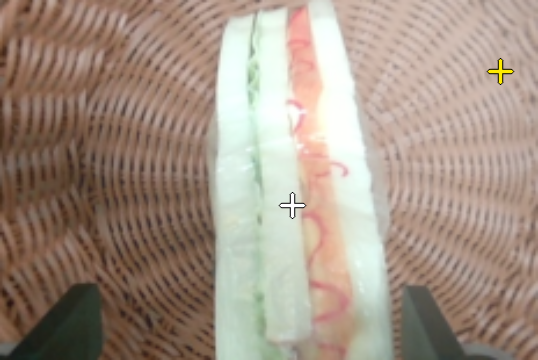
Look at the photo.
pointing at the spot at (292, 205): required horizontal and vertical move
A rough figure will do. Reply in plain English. Needs 12 mm right and 29 mm up to point at the spot at (292, 205).
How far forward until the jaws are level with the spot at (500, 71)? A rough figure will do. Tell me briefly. About 89 mm, forward only.
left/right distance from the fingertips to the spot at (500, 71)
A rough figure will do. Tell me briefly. 111 mm right.
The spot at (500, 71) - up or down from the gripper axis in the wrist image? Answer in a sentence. Move up in the image.
